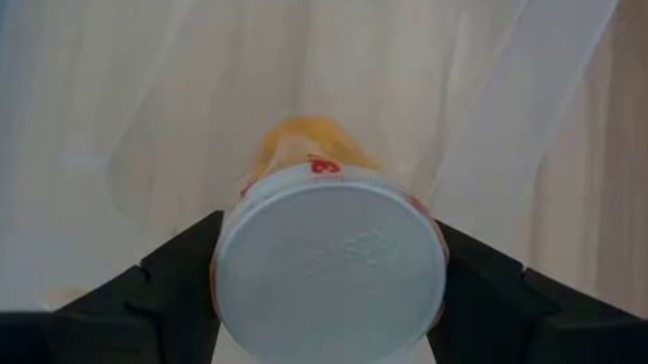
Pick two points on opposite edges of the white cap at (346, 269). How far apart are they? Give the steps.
True size ≈ 4.1 cm
Opposite edges: (214, 269), (445, 269)
Size in the image = 445 − 214 = 231 px
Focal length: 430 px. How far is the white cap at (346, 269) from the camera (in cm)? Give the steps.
Depth = focal length × true size / size in the image = 430 × 4.1 / 231 = 7.6 cm
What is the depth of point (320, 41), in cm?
14.6
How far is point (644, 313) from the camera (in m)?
0.136
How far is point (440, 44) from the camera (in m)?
0.145
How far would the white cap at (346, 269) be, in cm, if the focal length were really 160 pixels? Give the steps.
Depth = focal length × true size / size in the image = 160 × 4.1 / 231 = 2.8 cm
